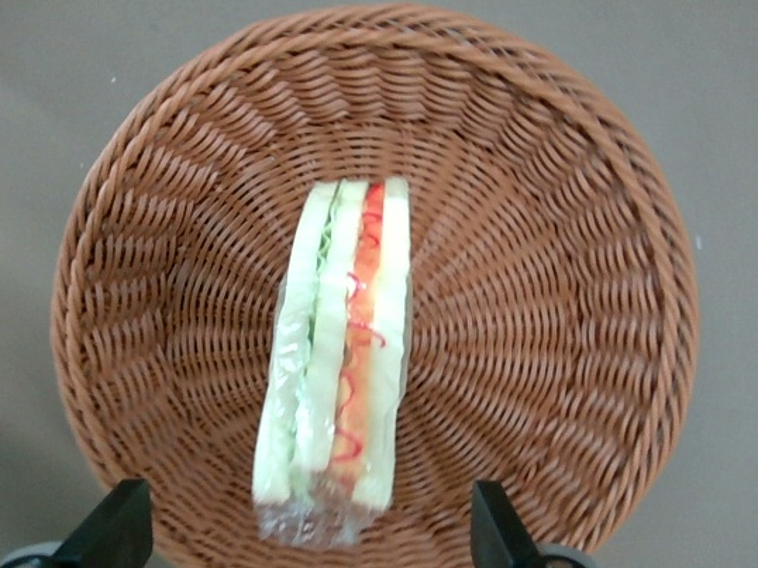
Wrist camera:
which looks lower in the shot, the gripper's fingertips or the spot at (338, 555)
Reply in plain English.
In the shot, the spot at (338, 555) appears lower than the gripper's fingertips.
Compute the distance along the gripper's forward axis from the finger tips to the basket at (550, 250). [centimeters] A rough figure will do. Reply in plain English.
It's 13 centimeters.
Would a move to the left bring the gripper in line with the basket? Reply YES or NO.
NO.
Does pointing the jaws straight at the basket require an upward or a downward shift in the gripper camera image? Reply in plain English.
Up, in the image.
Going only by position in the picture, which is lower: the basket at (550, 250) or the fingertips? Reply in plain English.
The fingertips are lower in the picture.
